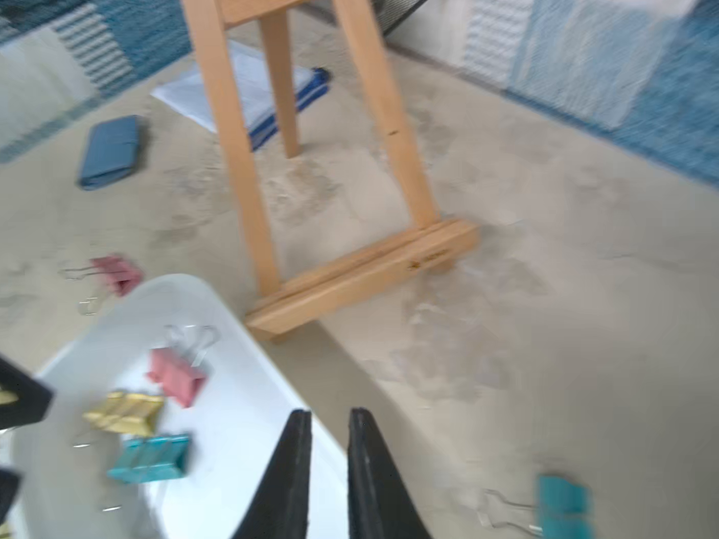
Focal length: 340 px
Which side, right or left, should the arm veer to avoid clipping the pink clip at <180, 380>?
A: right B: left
A: right
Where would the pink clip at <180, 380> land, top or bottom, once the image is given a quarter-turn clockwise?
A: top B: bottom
A: top
